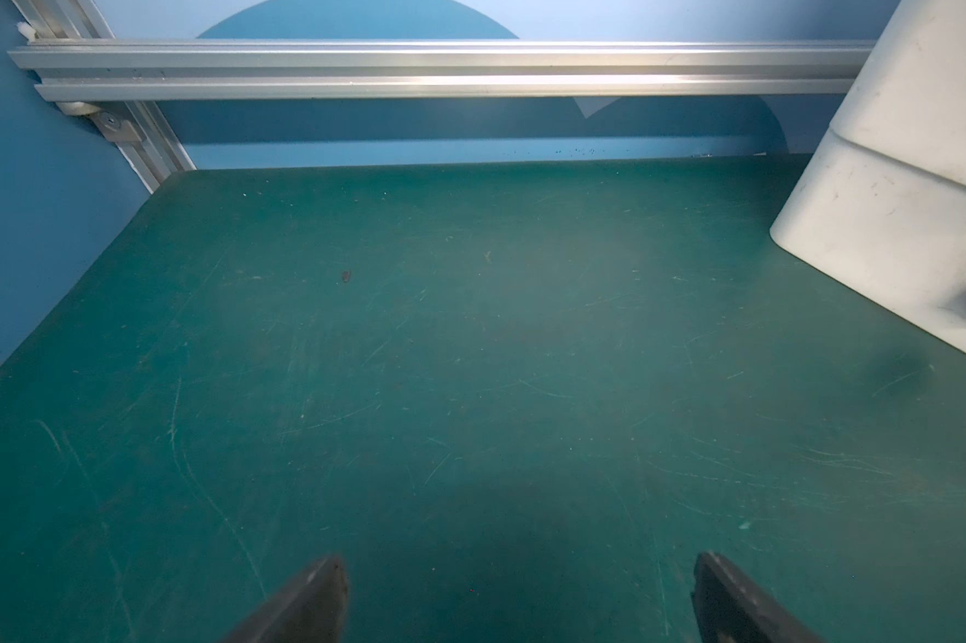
Need to know: does aligning with the metal rail at 104,69 require a leftward move of the jaws? True or false?
true
Homework: in the wrist camera image, how far above or below the gripper axis is the metal rail at 104,69? Give it in centimetres. Number only. Count down as positive.
-13.7
The metal rail at 104,69: how far in front of the fingers, along the direction the hand points? Give it in centimetres. Number only.
26.1
